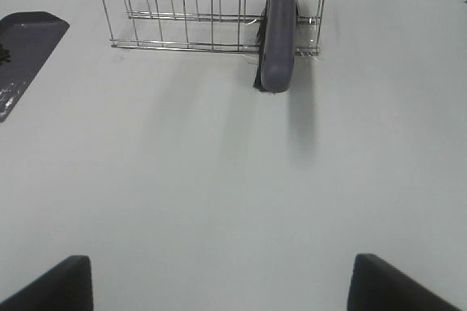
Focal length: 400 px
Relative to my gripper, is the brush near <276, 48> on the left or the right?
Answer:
Right
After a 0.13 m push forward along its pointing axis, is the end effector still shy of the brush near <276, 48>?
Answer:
Yep
